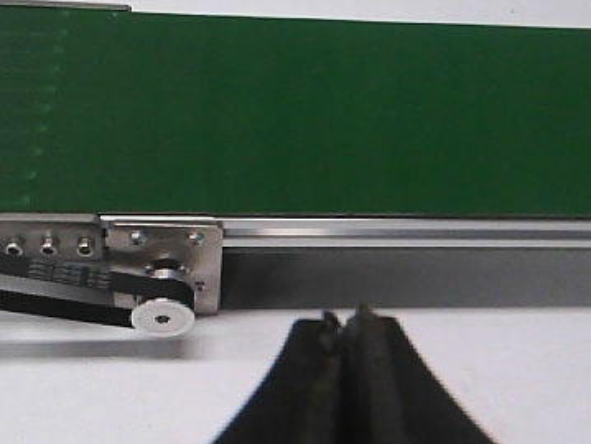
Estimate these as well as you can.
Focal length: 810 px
Question: Estimate depth: the surface at (102, 196). Measure in millimetres.
Answer: About 358 millimeters

Question: is the surface at (148, 318) further away than 800 millimeters from cam
Answer yes or no.
Answer: No

Question: Say the depth of the surface at (381, 397). Measure in millimetres.
Answer: About 93 millimeters

Question: Where along the depth axis is the surface at (585, 337), counting from the camera, in millimetres?
Answer: About 412 millimeters

Question: Given the surface at (234, 7) and the surface at (254, 257), return the one farther from the camera.
Answer: The surface at (234, 7)

